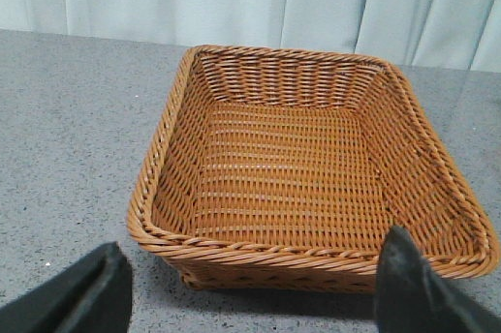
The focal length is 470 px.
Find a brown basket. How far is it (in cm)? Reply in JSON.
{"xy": [288, 156], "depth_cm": 48.4}
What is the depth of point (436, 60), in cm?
77.0
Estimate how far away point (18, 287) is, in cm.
33.0
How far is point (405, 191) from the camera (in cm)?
41.3
